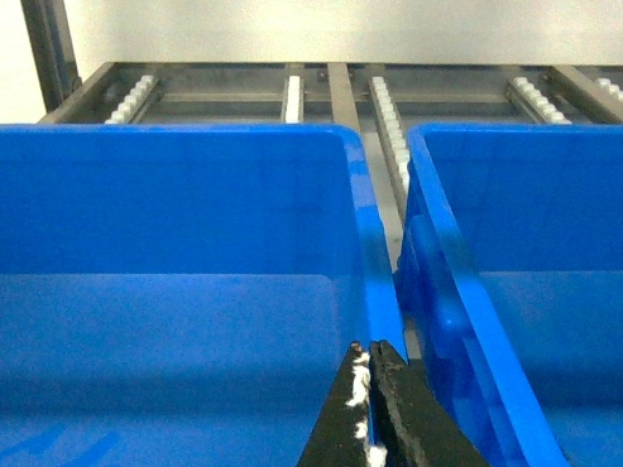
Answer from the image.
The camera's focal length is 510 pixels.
nearer item, the spot at pixel (257, 307) vs the spot at pixel (521, 388) ... the spot at pixel (521, 388)
the spot at pixel (603, 345) depth ... 44.5cm
the spot at pixel (381, 306)-the spot at pixel (102, 379) closer to camera ... the spot at pixel (381, 306)
